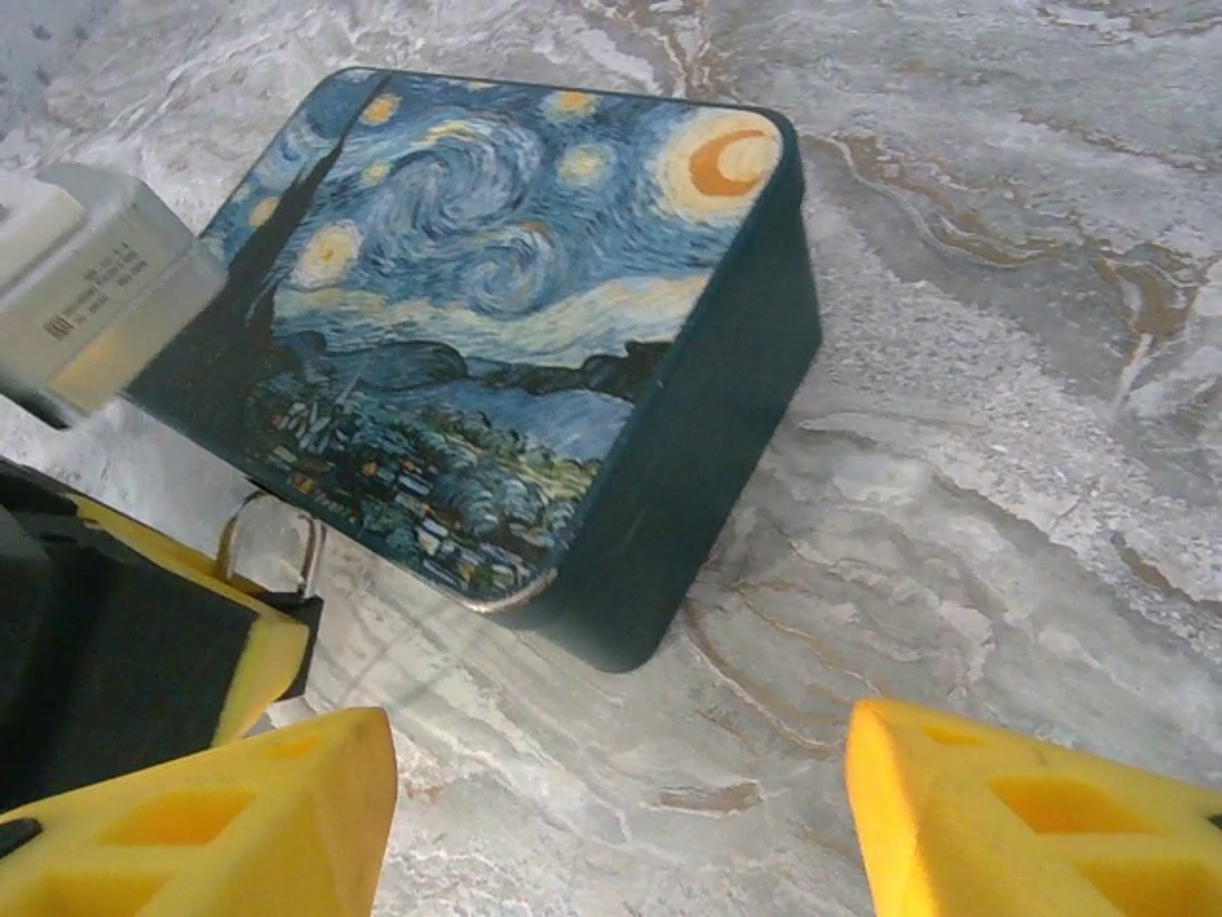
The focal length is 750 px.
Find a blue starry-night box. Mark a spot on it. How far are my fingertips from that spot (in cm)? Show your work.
Where the fingertips would meet: at (622, 741), depth ≈ 9.3 cm
Blue starry-night box: at (499, 266), depth ≈ 17.7 cm
Ahead = object depth − fingertip depth = 17.7 − 9.3 = 8.4 cm
Right of the fingertips ≈ -2.8 cm
Down from the fingertips ≈ -8.1 cm
Straight-line distance = √(ahead² + right² + down²) = √(8.4² + (-2.8)² + (-8.1)²) = 12.0 cm
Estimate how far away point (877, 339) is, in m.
0.219
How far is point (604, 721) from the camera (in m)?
0.197
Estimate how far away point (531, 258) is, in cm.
17.4
